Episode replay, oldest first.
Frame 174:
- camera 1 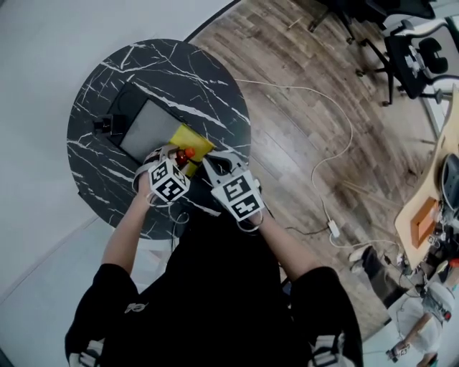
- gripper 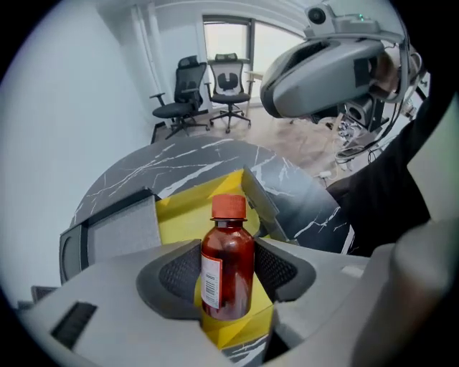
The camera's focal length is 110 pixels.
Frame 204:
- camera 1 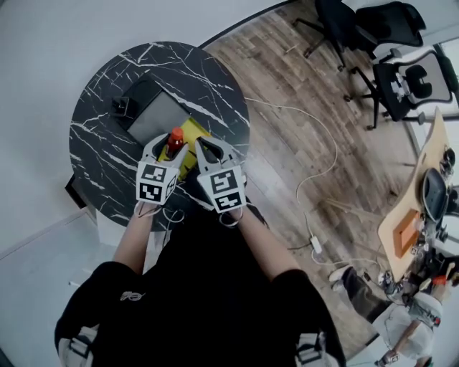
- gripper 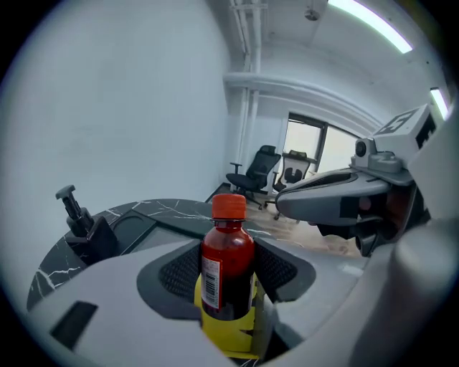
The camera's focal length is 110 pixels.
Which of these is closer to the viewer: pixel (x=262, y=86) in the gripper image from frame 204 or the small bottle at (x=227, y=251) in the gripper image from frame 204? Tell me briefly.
That would be the small bottle at (x=227, y=251) in the gripper image from frame 204.
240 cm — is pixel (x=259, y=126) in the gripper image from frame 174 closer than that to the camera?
Yes.
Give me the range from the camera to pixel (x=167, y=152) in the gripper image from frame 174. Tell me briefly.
24.8 cm.
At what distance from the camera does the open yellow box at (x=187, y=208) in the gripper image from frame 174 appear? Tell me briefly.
16.6 cm, roughly.
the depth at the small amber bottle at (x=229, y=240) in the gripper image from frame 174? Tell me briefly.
Roughly 7.5 cm.
